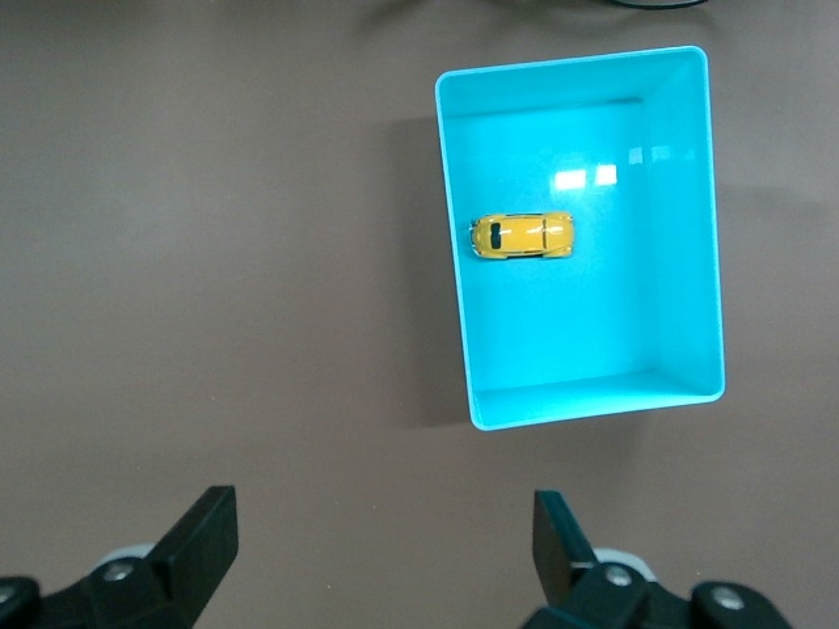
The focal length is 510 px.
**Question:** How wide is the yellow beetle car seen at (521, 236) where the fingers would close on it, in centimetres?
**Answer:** approximately 4.2 centimetres

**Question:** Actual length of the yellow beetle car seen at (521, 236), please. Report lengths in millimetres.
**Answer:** approximately 103 millimetres

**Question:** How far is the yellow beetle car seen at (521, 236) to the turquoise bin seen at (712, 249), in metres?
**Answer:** approximately 0.172 metres

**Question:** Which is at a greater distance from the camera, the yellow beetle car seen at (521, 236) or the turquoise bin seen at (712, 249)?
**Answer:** the yellow beetle car

